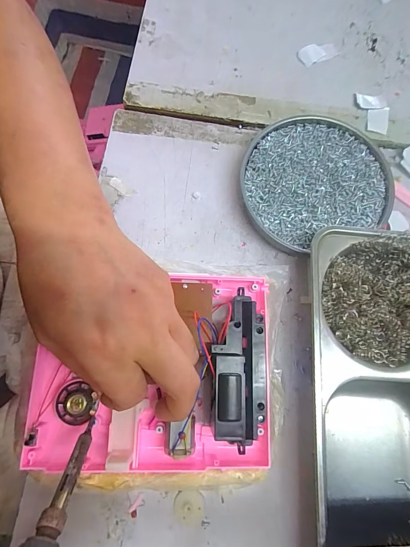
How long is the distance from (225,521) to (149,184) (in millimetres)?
290

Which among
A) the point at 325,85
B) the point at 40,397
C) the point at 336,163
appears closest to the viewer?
the point at 40,397

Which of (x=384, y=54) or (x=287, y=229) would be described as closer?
(x=287, y=229)

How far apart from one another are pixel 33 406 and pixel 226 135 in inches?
11.39

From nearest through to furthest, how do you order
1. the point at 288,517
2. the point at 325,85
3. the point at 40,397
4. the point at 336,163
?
the point at 40,397 < the point at 288,517 < the point at 336,163 < the point at 325,85

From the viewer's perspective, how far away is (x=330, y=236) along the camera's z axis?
0.246m

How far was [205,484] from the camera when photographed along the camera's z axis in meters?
0.207

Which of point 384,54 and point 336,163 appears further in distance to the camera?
point 384,54

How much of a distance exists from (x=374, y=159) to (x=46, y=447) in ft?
1.166

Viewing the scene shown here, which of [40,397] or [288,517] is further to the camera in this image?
[288,517]

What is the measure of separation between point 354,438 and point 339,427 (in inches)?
0.56

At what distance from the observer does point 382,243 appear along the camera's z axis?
24.8 cm

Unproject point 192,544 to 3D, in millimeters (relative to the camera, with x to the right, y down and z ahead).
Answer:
(-9, 202, 231)

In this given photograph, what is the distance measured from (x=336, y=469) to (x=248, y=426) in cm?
9.6

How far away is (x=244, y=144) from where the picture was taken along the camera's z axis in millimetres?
315

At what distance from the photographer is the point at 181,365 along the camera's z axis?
17.6cm

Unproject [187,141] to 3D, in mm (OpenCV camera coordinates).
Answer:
(-18, -133, 313)

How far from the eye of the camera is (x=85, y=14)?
1018mm

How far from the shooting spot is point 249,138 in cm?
31.7

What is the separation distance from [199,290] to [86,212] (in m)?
0.098

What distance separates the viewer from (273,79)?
1.061 ft

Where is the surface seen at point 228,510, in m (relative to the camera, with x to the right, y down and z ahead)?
(0.018, 0.182, 0.237)

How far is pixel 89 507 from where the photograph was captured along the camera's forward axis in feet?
0.757
